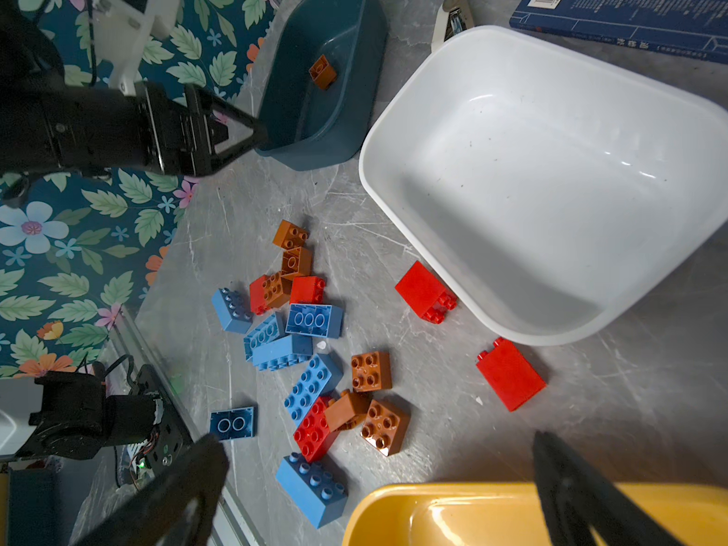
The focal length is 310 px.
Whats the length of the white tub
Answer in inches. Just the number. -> 9.6
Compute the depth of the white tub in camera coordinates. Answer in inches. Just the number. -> 10.6
